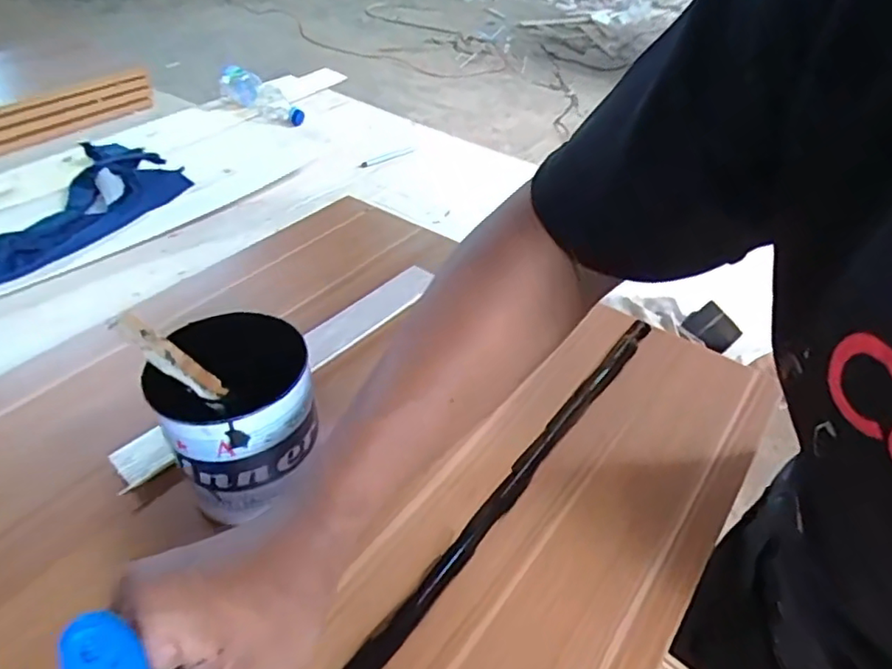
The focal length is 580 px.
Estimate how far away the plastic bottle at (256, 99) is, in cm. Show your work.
Opposite edges: (220, 76), (304, 118)
Physical size: about 23.2 cm
Apparent size = sqrt((304 - 220)^2 + (118 - 76)^2) = 94 px
Distance from the camera = focal length * physical size / apparent size = 580 * 23.2 / 94 = 143.1 cm
